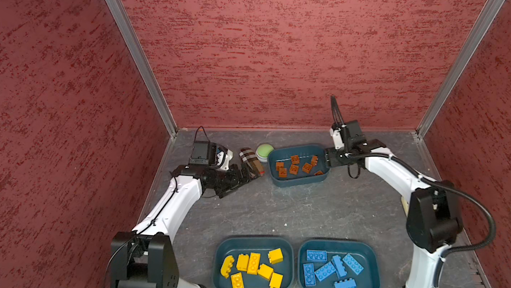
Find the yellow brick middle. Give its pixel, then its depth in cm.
(265, 271), 80.9 cm
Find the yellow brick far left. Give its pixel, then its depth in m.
(226, 267), 0.815 m
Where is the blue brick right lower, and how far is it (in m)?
(357, 267), 0.836 m
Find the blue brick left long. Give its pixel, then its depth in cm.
(309, 269), 84.4 cm
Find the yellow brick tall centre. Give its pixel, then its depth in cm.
(255, 257), 85.1 cm
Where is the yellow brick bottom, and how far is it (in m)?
(275, 282), 0.785 m
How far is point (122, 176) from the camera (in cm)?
89.0
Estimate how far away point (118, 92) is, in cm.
87.5
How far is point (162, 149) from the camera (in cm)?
121.5
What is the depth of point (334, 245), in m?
0.899
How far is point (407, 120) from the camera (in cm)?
125.0
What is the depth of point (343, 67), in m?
1.027
